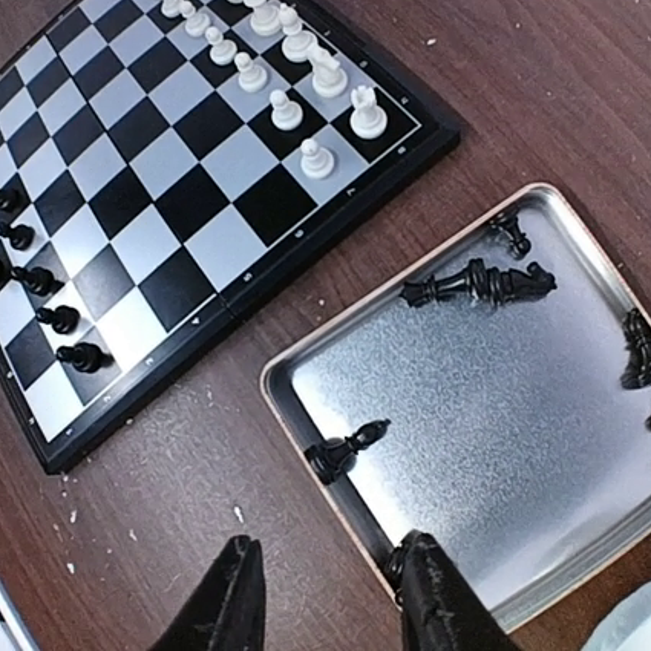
The gripper needs to line up with the white pawn near (x=251, y=75); what side-to-side move does that take?
Answer:
Something like 4.0 cm to the left.
quick check: the wooden-rimmed silvery metal tray near (x=518, y=452) left or right of the tool tip
Answer:
right
how much up/down does the arm need to go, in the end effector's frame, to face the board near (x=173, y=210) straight on
Answer:
You need 1.5 cm up.
i need the depth for the white pawn near (x=251, y=75)
Answer:
About 25.7 cm.
so is the board near (x=173, y=210) left of the tool tip or what
Answer:
Yes.
Based on the hand-eye camera, up or down to aim at the white pawn near (x=251, y=75)?
Answer:
The gripper should go up.
